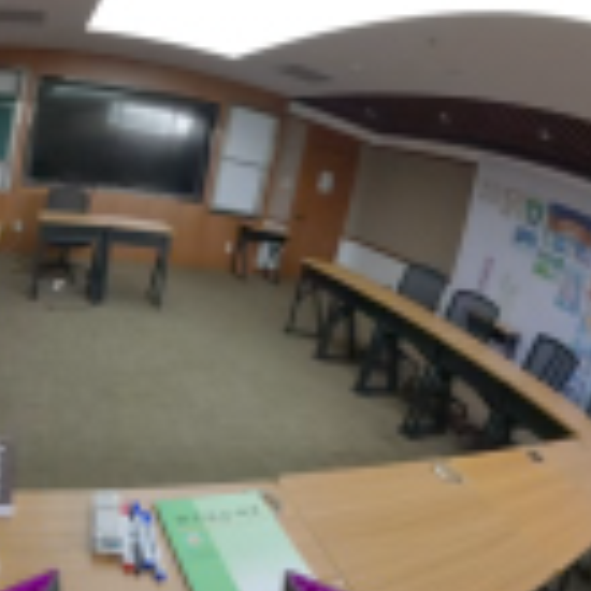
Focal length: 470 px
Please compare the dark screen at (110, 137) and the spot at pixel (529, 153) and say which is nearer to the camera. The spot at pixel (529, 153)
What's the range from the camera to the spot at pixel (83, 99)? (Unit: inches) 191.9 inches
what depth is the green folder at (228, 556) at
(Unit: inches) 25.9 inches
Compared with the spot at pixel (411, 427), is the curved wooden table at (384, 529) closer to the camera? Yes
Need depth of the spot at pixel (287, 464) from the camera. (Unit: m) 2.331 metres
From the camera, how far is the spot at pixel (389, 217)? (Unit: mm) 6866 millimetres
